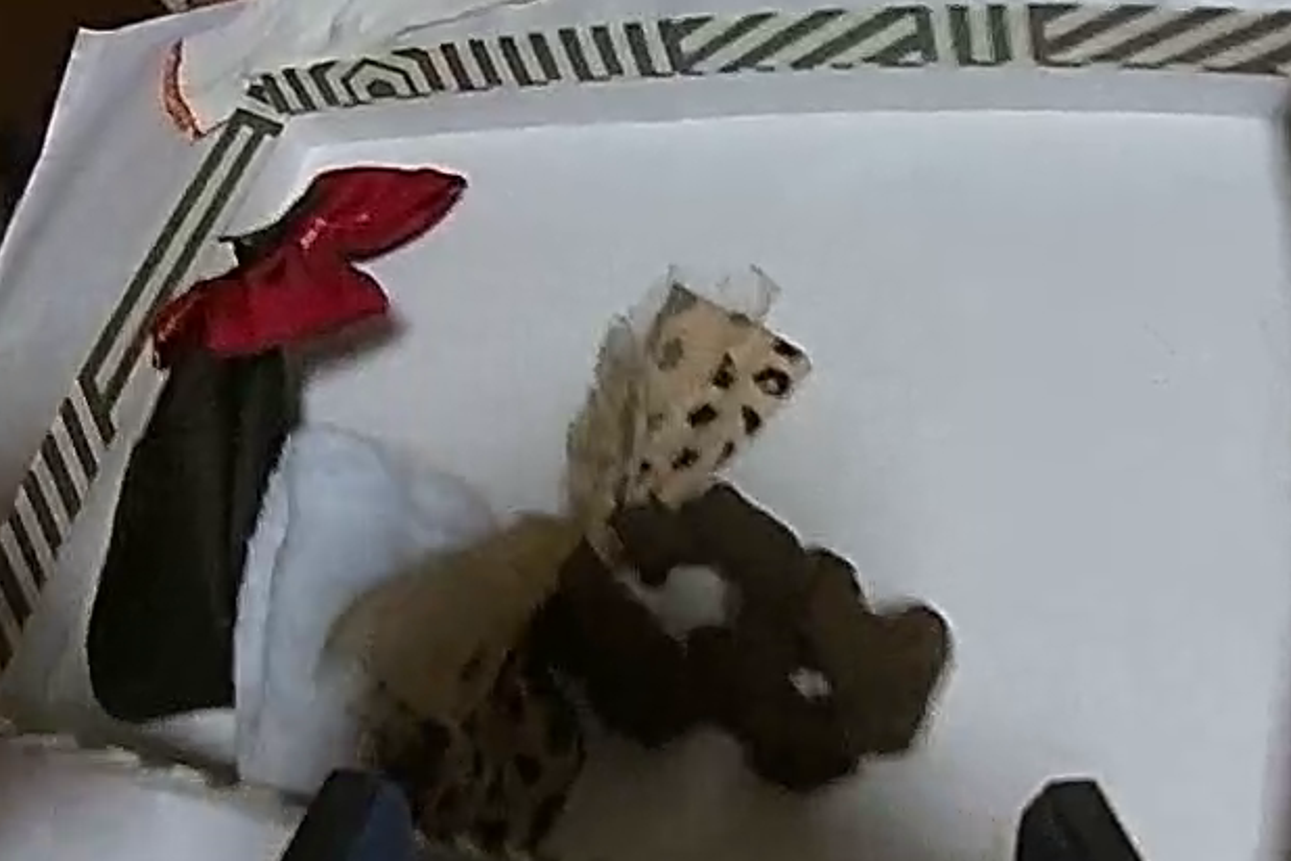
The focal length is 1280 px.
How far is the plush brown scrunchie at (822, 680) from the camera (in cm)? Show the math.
True size ≈ 4.3 cm
Edge pixels: (695, 728), (805, 546)
Size in pixels = √((805 − 695)² + (728 − 546)²) = 213 px
Distance from the camera = focal length × true size / size in pixels = 1280 × 4.3 / 213 = 25.8 cm
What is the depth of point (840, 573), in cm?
24.9
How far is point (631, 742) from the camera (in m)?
0.261
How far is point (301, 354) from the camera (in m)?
0.358
